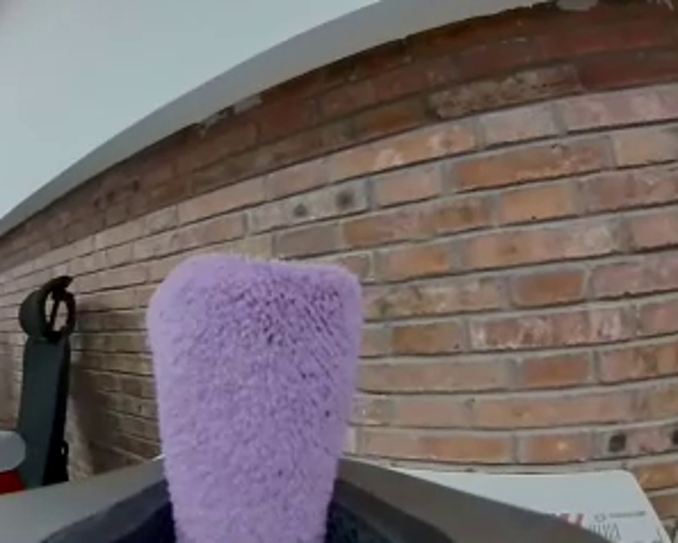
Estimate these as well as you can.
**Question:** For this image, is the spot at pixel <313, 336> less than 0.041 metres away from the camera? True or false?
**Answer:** False

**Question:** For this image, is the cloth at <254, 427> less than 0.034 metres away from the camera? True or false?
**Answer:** False

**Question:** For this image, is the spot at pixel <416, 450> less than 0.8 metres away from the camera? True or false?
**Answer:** True

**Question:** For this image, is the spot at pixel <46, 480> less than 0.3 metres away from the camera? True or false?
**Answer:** False

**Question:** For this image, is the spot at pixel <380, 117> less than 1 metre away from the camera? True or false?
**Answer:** True

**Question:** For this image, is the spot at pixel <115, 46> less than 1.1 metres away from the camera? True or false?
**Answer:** True

